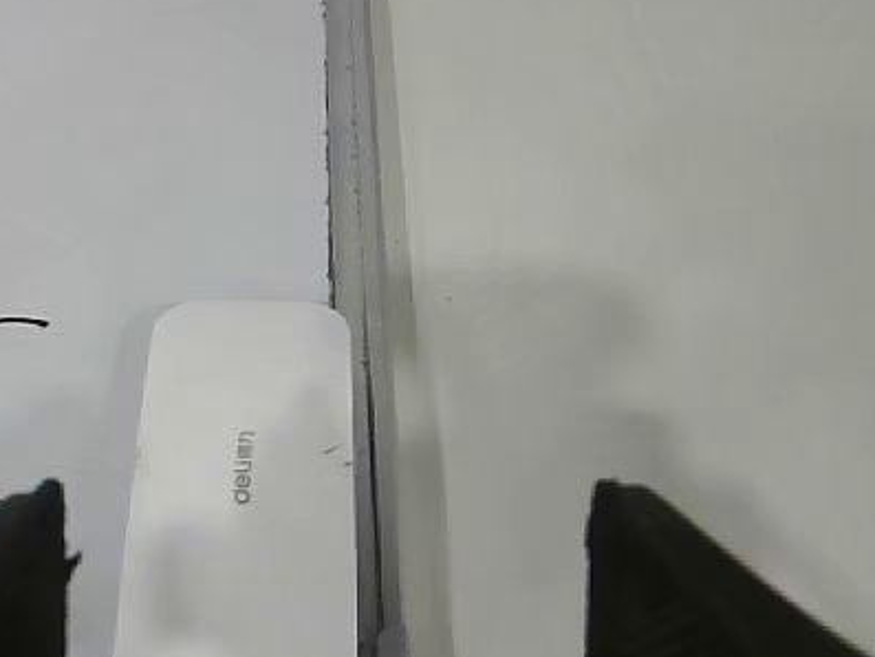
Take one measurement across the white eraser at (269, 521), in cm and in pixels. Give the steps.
Real size ~ 6.0 cm
Endpoints: (128, 521), (353, 521)
Apparent size = 353 - 128 = 225 px
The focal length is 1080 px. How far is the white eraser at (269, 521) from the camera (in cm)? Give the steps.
Depth = focal length * real size / apparent size = 1080 * 6.0 / 225 = 28.8 cm
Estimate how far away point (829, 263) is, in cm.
40.3
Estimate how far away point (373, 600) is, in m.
0.31
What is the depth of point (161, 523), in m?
0.29
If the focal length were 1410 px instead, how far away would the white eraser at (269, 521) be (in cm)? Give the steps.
Depth = focal length * real size / apparent size = 1410 * 6.0 / 225 = 37.6 cm
